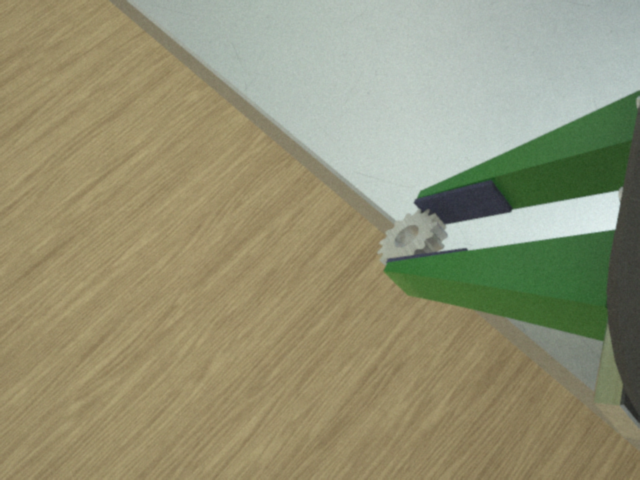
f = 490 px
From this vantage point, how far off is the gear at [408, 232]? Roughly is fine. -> 207 millimeters.
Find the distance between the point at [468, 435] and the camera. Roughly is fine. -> 946 millimeters.
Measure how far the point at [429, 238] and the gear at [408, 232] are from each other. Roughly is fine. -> 18 millimeters.
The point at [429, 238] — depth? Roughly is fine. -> 189 millimeters.
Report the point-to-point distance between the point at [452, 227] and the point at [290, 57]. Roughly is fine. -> 166 millimeters.
